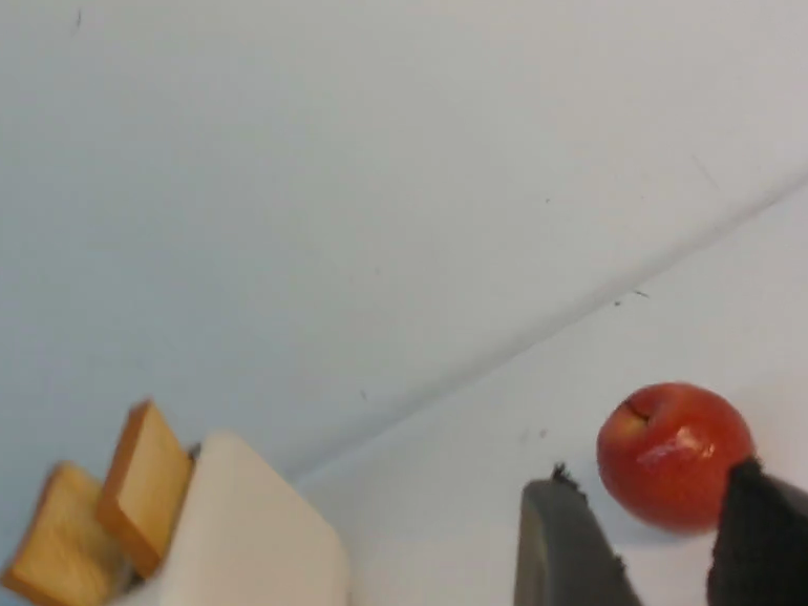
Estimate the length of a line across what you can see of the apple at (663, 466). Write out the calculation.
True size: about 7.6 cm
Edge pixels: (637, 518), (704, 389)
Apparent size = sqrt((704 - 637)^2 + (518 - 389)^2) = 145 px
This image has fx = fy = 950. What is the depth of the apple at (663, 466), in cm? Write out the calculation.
Depth = focal length * true size / apparent size = 950 * 7.6 / 145 = 49.8 cm
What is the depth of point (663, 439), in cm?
48.1
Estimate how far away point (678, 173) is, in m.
0.685
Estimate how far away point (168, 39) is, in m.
0.655
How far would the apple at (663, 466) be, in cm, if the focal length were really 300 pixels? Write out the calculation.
Depth = focal length * true size / apparent size = 300 * 7.6 / 145 = 15.7 cm
